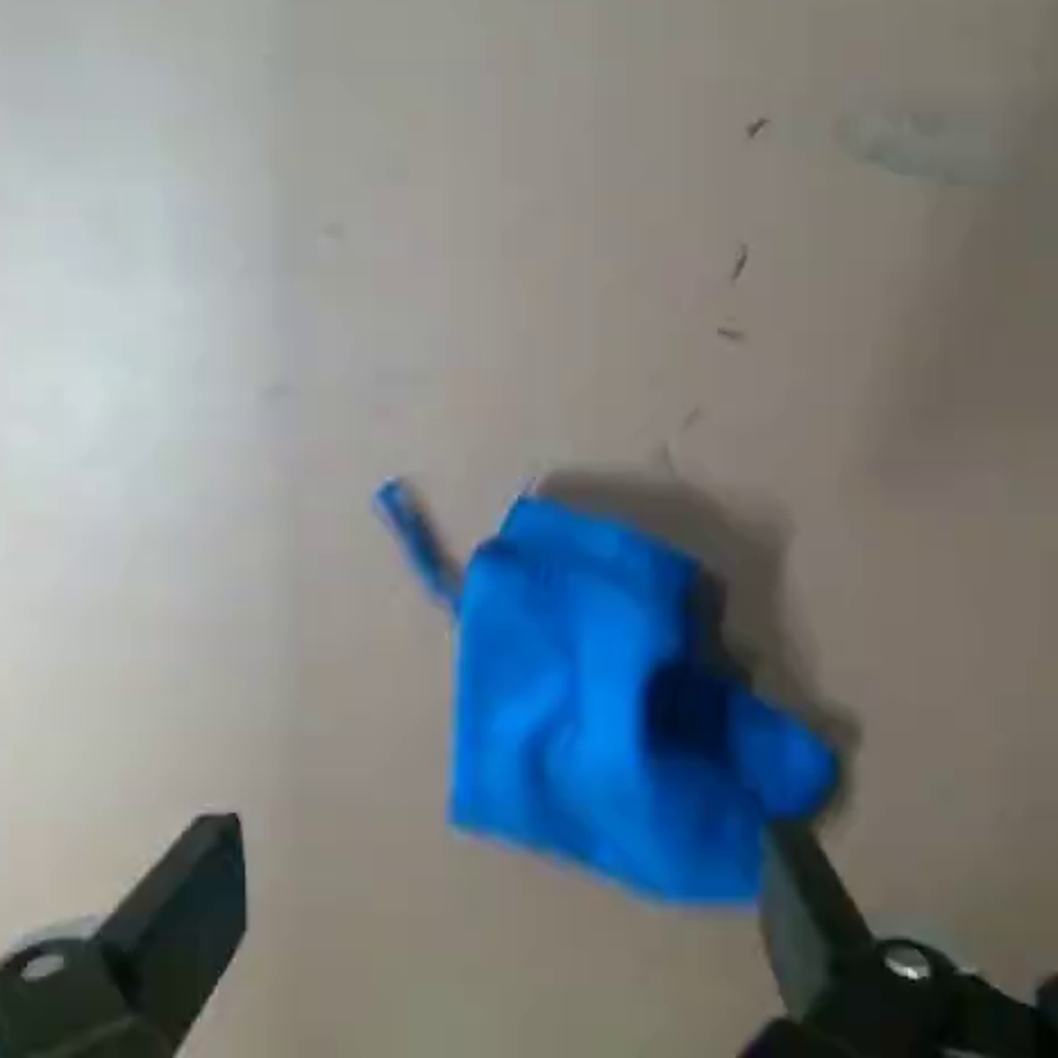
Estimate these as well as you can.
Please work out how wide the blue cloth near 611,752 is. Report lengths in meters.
Approximately 0.141 m.
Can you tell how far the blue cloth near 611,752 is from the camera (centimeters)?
I'd estimate 28.3 cm.
